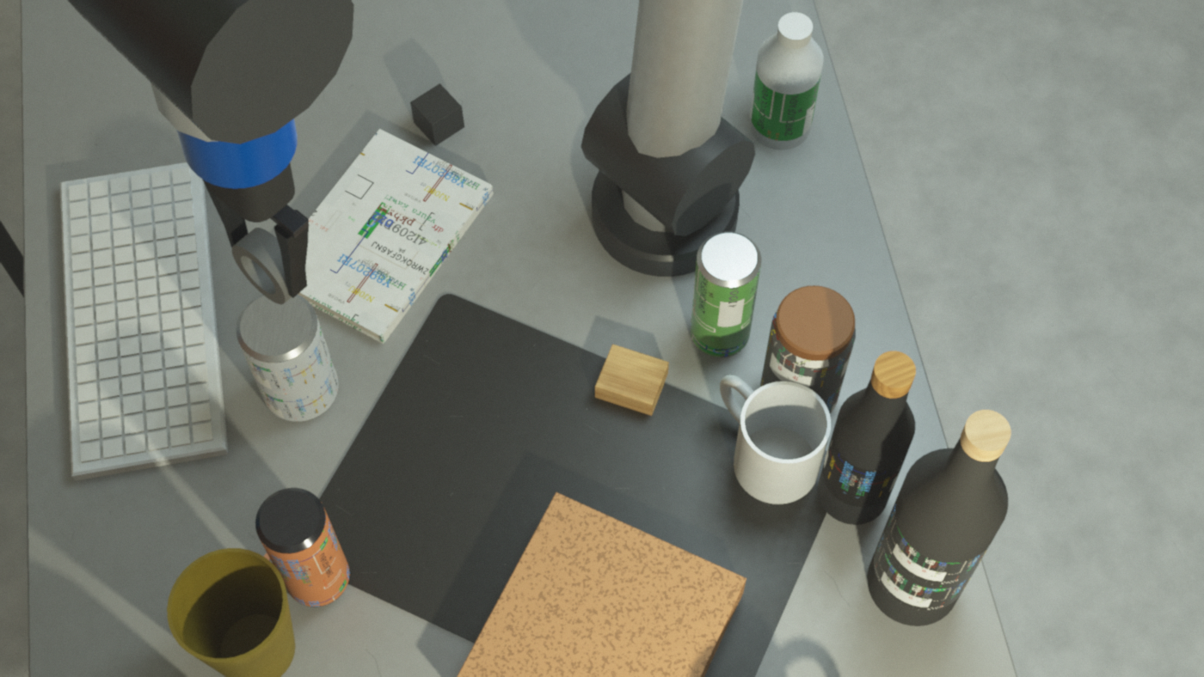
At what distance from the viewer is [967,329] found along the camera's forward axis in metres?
2.152

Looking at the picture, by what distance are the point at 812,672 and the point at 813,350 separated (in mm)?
259

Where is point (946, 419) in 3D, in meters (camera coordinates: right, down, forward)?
(0.443, 0.105, 2.091)

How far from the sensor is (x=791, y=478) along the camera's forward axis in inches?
51.98

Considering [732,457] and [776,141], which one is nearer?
[732,457]

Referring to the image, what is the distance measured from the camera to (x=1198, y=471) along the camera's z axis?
205.6cm

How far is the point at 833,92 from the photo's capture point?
5.141 feet

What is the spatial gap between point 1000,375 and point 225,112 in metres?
1.496

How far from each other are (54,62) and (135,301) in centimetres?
30.4

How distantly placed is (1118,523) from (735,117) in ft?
2.710

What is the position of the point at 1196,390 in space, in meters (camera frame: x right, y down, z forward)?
(0.772, 0.068, 2.108)

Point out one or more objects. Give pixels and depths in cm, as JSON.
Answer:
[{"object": "bottle", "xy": [786, 84], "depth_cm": 144.6}, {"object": "cup", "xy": [233, 614], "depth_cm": 131.0}]

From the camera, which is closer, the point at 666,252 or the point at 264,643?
the point at 264,643

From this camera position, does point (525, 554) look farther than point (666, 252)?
No

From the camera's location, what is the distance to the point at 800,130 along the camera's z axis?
1.514 meters

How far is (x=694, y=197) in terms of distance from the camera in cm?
136.9

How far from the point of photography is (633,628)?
127.8cm

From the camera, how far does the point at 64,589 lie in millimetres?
1338
